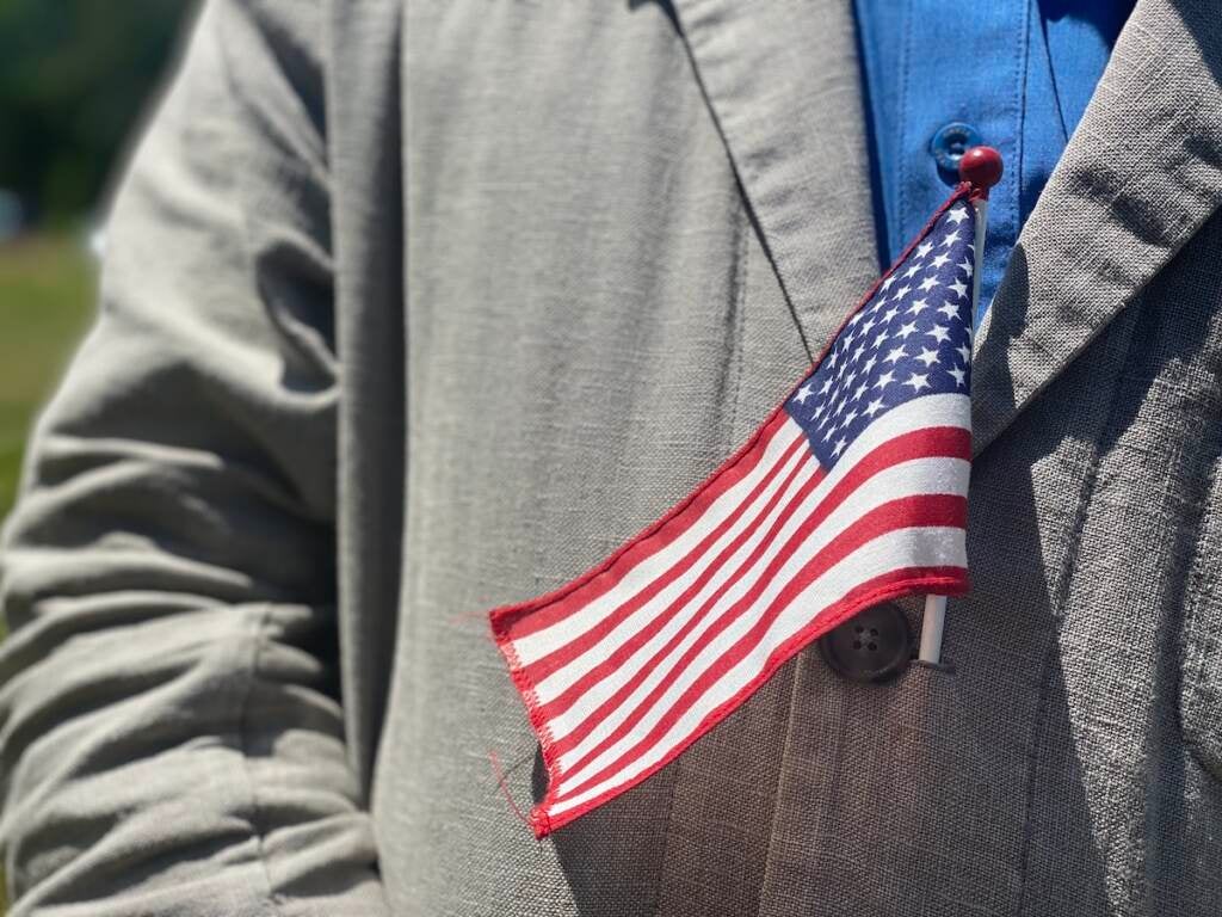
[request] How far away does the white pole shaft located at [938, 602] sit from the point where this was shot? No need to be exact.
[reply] 53 cm
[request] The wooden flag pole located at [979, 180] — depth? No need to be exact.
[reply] 54 cm
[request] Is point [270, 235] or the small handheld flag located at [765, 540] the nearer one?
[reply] the small handheld flag located at [765, 540]
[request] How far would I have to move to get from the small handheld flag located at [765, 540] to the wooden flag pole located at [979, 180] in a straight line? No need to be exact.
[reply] 10 cm
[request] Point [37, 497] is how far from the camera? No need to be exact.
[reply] 66 cm
